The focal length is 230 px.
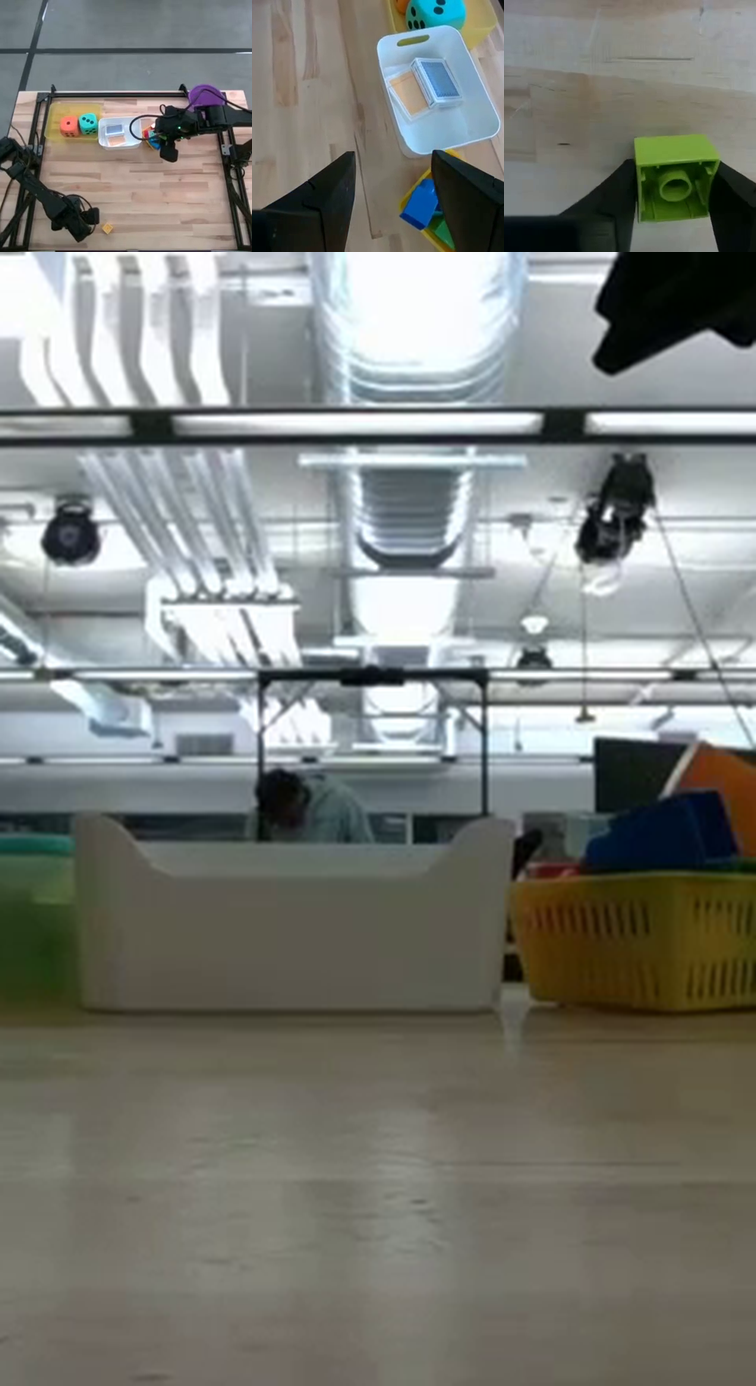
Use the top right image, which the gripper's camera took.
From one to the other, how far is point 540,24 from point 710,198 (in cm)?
8.8

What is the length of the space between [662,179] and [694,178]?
1.6cm

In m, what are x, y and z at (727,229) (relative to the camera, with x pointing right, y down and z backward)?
(0.032, 0.034, -0.071)

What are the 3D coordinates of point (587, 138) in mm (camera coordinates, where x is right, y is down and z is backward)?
(-19, 5, -102)

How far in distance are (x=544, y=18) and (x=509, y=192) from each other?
0.273ft

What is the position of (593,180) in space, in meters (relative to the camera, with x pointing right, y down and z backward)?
(-0.018, 0.027, -0.113)

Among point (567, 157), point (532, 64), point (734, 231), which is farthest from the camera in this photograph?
point (567, 157)

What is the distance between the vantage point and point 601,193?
0.071m

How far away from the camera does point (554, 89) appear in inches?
3.58

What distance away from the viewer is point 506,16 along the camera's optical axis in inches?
3.09

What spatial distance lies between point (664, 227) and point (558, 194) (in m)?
0.064

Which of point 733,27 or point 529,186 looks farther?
point 529,186

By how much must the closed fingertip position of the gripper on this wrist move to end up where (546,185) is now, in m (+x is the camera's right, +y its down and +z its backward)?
(-0.059, 0.009, -0.006)

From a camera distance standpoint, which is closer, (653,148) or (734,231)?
(734,231)

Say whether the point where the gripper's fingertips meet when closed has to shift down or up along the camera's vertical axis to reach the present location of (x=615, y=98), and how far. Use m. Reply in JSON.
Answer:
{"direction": "up", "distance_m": 0.031}

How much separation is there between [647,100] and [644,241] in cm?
9.3

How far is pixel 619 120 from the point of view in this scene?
98 millimetres

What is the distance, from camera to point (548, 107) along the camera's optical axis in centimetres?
9.4

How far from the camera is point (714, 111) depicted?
0.098 metres

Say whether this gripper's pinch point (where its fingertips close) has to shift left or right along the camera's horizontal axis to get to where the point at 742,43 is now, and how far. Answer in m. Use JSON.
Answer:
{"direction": "right", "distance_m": 0.025}

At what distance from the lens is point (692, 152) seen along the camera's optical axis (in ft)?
0.277

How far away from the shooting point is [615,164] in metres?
0.109

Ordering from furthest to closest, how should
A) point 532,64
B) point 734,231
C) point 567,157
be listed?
1. point 567,157
2. point 532,64
3. point 734,231

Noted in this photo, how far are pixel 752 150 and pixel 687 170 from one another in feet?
0.139

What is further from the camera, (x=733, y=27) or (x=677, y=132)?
(x=677, y=132)

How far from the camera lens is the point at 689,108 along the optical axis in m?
0.097

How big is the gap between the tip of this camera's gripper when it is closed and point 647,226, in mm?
46
